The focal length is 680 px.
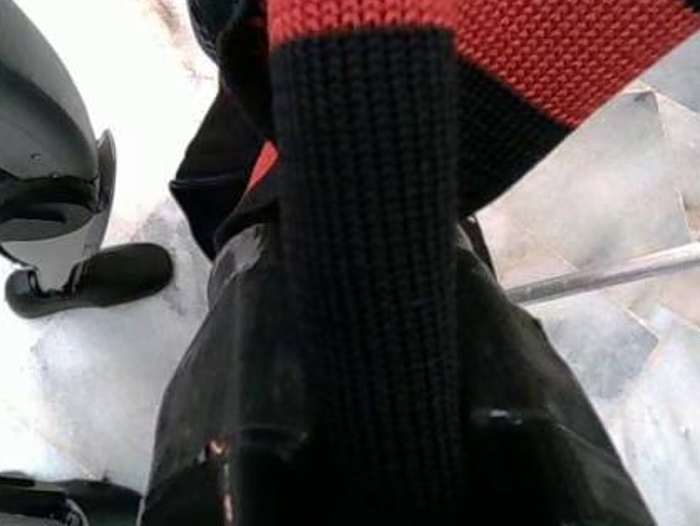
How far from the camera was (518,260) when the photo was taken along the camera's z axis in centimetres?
91.5

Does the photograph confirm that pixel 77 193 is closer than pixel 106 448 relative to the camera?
Yes

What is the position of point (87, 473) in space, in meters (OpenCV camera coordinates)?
(-0.287, 0.230, 0.722)

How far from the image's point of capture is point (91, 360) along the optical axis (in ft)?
2.472

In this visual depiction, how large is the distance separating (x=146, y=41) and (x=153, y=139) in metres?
0.140

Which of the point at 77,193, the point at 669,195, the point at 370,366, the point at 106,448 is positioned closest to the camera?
the point at 370,366

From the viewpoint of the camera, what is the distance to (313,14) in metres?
0.059

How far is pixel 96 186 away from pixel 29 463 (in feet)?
1.390

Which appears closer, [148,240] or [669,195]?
[148,240]

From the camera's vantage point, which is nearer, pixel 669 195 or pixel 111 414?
pixel 111 414

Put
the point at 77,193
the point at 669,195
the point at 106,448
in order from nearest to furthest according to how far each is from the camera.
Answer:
1. the point at 77,193
2. the point at 106,448
3. the point at 669,195

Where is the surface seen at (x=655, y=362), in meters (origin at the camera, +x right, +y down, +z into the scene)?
(0.393, 0.129, 0.910)

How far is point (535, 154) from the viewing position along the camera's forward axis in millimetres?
77

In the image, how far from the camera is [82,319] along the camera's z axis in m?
0.761

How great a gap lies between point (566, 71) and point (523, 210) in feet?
2.932

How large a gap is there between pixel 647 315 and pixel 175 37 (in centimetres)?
71.6

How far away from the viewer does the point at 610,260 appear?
0.936 meters

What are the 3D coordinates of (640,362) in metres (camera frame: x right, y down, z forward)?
(0.373, 0.129, 0.906)

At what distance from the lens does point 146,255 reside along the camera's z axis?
2.551ft

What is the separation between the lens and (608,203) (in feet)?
3.153

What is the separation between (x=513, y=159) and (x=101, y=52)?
85.5cm

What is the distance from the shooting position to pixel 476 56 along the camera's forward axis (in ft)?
0.224

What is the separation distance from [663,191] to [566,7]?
3.290ft
